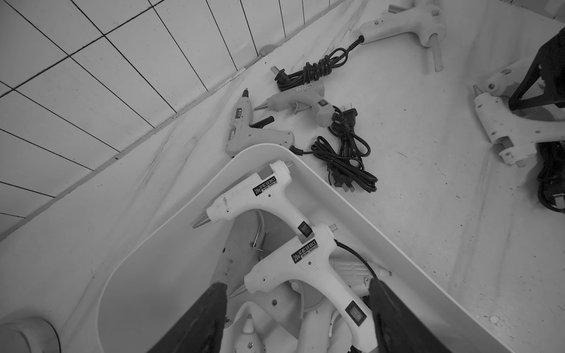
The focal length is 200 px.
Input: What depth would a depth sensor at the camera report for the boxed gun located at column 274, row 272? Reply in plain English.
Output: Relative to the camera, the boxed gun located at column 274, row 272 sits at a depth of 19 centimetres.
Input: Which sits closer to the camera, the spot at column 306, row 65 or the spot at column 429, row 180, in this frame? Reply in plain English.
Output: Between the spot at column 306, row 65 and the spot at column 429, row 180, the one more in the foreground is the spot at column 429, row 180.
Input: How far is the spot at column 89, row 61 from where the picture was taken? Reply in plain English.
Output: The depth of the spot at column 89, row 61 is 27 centimetres.
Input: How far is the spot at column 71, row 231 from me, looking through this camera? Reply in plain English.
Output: The depth of the spot at column 71, row 231 is 31 centimetres.
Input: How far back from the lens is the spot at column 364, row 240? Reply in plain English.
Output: The depth of the spot at column 364, row 240 is 23 centimetres.
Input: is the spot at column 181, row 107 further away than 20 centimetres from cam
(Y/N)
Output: Y
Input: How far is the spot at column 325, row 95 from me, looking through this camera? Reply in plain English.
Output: Seen from the camera, the spot at column 325, row 95 lies at a depth of 34 centimetres.
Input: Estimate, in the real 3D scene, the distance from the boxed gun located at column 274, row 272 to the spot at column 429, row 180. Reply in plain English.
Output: As the crow flies, the boxed gun located at column 274, row 272 to the spot at column 429, row 180 is 23 centimetres.
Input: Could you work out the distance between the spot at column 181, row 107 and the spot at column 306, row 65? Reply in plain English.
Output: The 3D distance between the spot at column 181, row 107 and the spot at column 306, row 65 comes to 25 centimetres.
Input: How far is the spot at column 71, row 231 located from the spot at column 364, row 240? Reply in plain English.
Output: Measured point to point, the spot at column 71, row 231 and the spot at column 364, row 240 are 44 centimetres apart.
